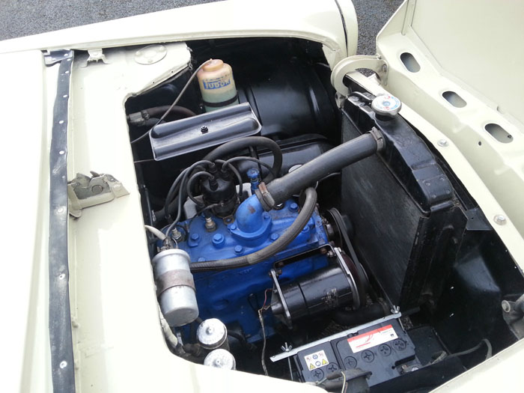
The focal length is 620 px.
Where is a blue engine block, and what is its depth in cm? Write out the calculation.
Position in the image: (256, 278)
Opposite edges: (199, 309), (316, 210)
Span in the image = √((316 − 199)² + (309 − 210)²) = 153 px
Actual span ≈ 36.0 cm
Depth = focal length × actual span ÷ span in the image = 620 × 36.0 ÷ 153 = 145.9 cm
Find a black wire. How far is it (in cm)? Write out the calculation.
Position in the image: (173, 104)
Opposite edges: (132, 144), (208, 60)
Span in the image = √((208 − 132)² + (144 − 60)²) = 113 px
Actual span ≈ 27.6 cm
Depth = focal length × actual span ÷ span in the image = 620 × 27.6 ÷ 113 = 151.4 cm
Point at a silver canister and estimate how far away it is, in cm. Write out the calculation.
Position in the image: (175, 287)
Opposite edges: (168, 249), (183, 325)
Span in the image = √((183 − 168)² + (325 − 249)²) = 77 px
Actual span ≈ 13.8 cm
Depth = focal length × actual span ÷ span in the image = 620 × 13.8 ÷ 77 = 111.1 cm
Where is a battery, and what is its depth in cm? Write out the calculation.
Position in the image: (361, 353)
Opposite edges: (295, 362), (413, 347)
Span in the image = √((413 − 295)² + (362 − 347)²) = 119 px
Actual span ≈ 25.0 cm
Depth = focal length × actual span ÷ span in the image = 620 × 25.0 ÷ 119 = 130.3 cm
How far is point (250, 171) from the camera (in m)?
1.49
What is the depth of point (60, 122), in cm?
126.5
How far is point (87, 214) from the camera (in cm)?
116.7
